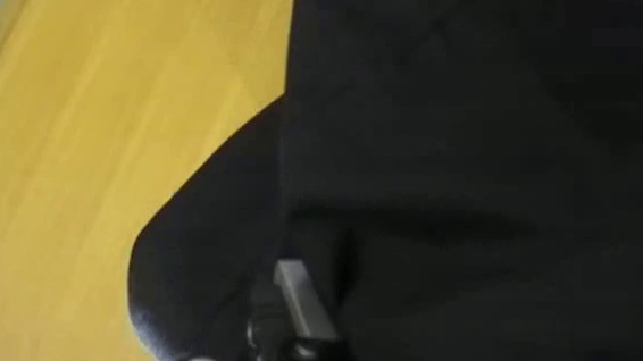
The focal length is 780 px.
Operator: quick check: pixel (14, 357) or pixel (178, 102) closer to cam?
Options: pixel (178, 102) | pixel (14, 357)
Robot: pixel (14, 357)
Operator: Measure pixel (91, 192) to pixel (14, 357), straight line.
Options: 1.76 m | 1.19 m | 0.80 m | 0.54 m
Robot: 0.54 m
Operator: For this image, determine the depth of pixel (91, 192).
Options: 1.30 m | 2.29 m
Robot: 2.29 m
Operator: Work out how far pixel (234, 15) is from the camera's viewpoint.
Options: 5.61 m | 2.59 m | 8.25 m | 3.81 m
Robot: 2.59 m
Operator: Could you estimate how far pixel (163, 196) is from the camera?
Options: 5.01 m | 2.40 m
Robot: 2.40 m
